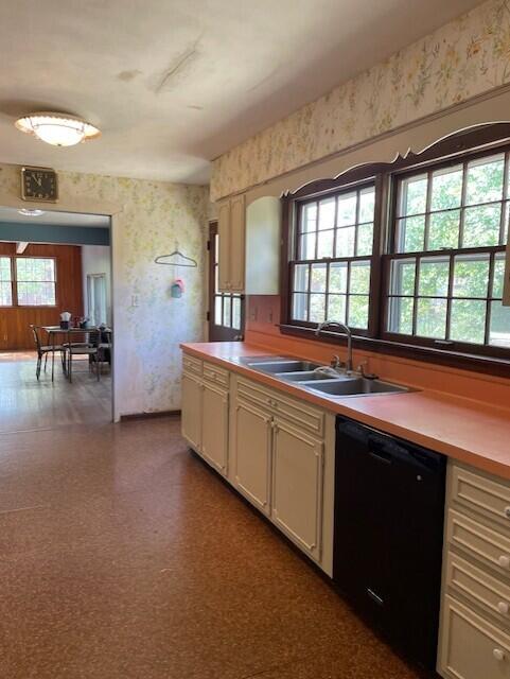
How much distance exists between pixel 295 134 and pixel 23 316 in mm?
9352

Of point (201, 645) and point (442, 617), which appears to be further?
point (201, 645)

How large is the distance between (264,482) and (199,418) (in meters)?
1.08

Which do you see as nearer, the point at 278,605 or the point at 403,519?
the point at 403,519

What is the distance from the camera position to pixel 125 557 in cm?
254

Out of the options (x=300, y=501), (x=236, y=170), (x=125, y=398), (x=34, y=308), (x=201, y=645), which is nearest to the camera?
(x=201, y=645)

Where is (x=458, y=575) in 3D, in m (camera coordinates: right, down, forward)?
(0.65, 0.76, 1.58)

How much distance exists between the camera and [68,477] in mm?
3568

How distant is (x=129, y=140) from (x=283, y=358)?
202 cm

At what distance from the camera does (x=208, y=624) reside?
80.6 inches

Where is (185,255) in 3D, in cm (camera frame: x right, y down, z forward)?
(-75, -90, 523)

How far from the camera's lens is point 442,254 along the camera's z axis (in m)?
2.39

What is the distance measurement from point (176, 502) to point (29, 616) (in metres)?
1.21

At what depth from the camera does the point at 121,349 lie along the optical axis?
4.99 m

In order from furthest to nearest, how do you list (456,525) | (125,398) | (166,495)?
(125,398) → (166,495) → (456,525)

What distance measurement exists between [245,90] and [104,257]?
7.94 meters

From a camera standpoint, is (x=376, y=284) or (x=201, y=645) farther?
(x=376, y=284)

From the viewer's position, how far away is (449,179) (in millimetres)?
2379

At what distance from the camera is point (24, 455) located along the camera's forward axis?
4.02m

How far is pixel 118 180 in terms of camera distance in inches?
192

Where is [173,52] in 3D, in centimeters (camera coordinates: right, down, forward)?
(-39, -137, 234)

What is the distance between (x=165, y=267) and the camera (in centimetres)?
514

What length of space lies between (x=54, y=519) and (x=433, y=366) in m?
2.33
